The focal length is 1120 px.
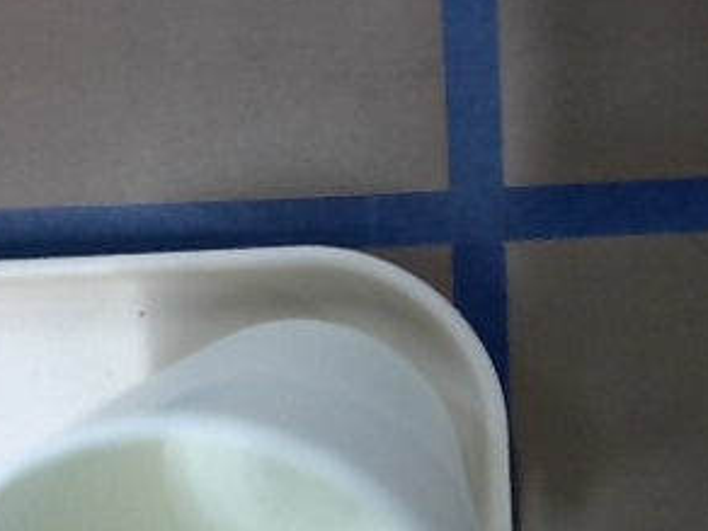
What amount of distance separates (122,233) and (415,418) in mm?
65

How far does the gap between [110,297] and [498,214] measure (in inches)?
2.90

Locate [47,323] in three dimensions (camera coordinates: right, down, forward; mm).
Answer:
(-58, 11, 214)

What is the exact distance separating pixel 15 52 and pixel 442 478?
0.109 meters

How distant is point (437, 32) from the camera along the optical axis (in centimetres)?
20.1

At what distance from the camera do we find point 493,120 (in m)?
0.203

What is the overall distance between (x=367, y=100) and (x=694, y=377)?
79 millimetres

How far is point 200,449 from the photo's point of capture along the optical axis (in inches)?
8.45

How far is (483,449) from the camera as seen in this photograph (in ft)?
0.677

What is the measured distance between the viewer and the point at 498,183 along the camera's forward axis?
20.4 centimetres

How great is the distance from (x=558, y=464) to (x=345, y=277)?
0.179ft

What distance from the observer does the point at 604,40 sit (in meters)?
0.199

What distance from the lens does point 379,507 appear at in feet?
0.508

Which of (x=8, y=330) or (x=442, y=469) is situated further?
(x=8, y=330)

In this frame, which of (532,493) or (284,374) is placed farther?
(532,493)

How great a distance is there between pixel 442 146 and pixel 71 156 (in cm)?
6.8

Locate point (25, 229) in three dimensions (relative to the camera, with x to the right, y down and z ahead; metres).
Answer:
(-0.061, -0.007, 0.214)

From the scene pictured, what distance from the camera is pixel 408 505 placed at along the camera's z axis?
158mm

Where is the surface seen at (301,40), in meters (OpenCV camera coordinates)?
(-0.009, -0.040, 0.204)

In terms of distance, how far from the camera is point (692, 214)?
7.95 inches
